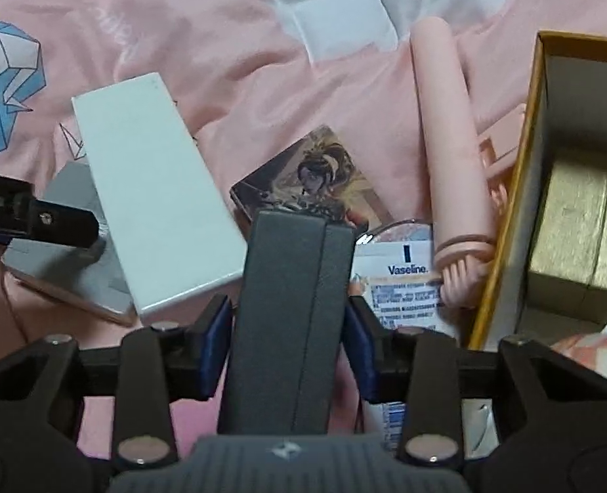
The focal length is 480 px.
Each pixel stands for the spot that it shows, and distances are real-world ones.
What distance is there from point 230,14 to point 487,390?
0.914 feet

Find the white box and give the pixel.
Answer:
(157,201)

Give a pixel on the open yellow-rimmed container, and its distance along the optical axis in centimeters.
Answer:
(514, 208), 14.3 centimeters

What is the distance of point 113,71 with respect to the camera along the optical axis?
306mm

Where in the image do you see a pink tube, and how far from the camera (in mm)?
(447, 148), 225 mm

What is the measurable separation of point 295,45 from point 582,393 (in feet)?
0.888

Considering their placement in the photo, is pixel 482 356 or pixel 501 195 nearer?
pixel 482 356

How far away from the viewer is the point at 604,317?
0.185 metres

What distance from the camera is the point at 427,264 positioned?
0.220 meters

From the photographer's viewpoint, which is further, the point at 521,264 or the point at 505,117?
the point at 505,117

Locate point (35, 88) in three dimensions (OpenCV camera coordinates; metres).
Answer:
(-0.177, -0.100, 0.278)

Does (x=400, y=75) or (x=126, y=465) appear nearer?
(x=126, y=465)

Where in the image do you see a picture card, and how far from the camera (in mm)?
[311, 183], 228 mm

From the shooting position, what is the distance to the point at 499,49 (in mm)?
252

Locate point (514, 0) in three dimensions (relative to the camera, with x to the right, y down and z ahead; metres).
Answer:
(0.135, -0.151, 0.261)

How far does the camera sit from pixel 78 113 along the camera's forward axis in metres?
0.264

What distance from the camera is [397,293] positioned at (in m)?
0.213

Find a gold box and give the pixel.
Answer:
(588, 228)

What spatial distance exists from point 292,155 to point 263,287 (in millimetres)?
118

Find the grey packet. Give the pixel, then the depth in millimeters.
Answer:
(69,267), 221 millimeters

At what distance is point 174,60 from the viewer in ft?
0.948

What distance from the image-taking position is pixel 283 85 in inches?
10.98

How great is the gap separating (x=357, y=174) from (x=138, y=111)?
130 mm
